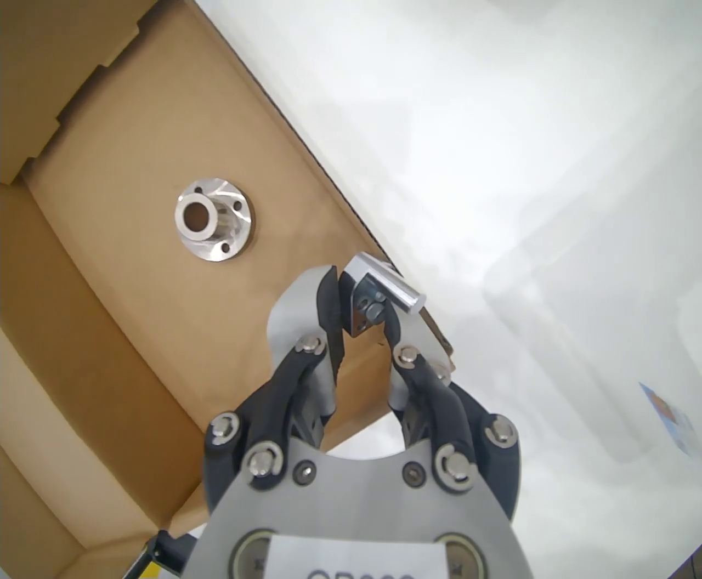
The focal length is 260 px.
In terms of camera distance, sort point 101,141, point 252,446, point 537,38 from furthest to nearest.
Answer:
1. point 101,141
2. point 537,38
3. point 252,446

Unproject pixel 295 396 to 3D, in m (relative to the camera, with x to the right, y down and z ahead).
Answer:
(-0.015, 0.031, 0.077)

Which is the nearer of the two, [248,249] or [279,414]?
[279,414]

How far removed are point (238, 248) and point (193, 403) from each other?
0.139 meters

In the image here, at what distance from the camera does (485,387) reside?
7.26 inches

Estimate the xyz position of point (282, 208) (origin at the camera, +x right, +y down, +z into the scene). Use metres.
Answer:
(-0.043, -0.056, 0.175)

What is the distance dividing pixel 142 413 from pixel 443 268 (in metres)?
0.248

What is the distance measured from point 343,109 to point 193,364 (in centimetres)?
21.8

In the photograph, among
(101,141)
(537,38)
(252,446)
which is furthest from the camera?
(101,141)

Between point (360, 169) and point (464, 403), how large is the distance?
0.504ft

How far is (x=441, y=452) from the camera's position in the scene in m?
0.061

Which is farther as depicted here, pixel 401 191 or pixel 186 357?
pixel 186 357

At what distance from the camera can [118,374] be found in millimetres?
194

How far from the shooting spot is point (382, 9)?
0.158m

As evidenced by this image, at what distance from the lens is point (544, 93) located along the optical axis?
0.157 meters

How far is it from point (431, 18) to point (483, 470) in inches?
9.48

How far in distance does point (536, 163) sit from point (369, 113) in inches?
4.47

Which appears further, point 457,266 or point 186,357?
point 186,357

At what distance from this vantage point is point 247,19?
166 millimetres

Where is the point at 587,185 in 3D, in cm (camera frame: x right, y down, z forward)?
(15.5, -6.9, 16.0)

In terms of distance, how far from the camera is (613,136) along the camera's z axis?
15.4 centimetres

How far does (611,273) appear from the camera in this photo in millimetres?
167

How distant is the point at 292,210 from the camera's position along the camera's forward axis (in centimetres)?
17.5
